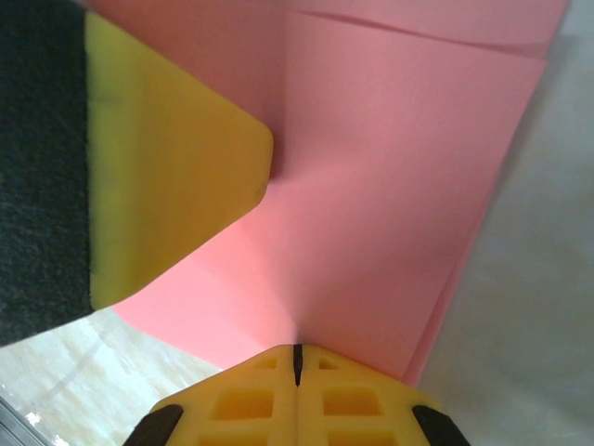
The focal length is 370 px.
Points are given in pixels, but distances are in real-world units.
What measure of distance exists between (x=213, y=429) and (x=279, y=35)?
7.0 cm

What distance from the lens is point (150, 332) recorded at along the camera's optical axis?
12.3 centimetres

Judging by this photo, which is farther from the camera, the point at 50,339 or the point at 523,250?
the point at 50,339

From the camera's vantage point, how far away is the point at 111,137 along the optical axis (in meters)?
0.04

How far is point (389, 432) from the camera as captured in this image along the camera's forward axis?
0.06 metres

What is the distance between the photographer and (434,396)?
81 mm

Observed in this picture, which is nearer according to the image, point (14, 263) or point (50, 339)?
point (14, 263)

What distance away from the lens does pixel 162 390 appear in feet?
0.44

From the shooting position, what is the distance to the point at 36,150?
0.04m

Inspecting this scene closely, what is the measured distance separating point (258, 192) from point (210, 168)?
1.8 cm

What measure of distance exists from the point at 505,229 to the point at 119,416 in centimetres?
17.1

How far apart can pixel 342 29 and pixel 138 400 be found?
15.0 cm

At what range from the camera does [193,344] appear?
4.51 inches

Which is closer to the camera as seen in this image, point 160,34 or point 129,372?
point 160,34

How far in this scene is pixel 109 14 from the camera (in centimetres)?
8.5

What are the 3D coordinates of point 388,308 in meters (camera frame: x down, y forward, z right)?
(0.017, 0.078, 0.020)

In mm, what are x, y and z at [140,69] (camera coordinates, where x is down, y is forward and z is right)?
(-18, 42, -18)
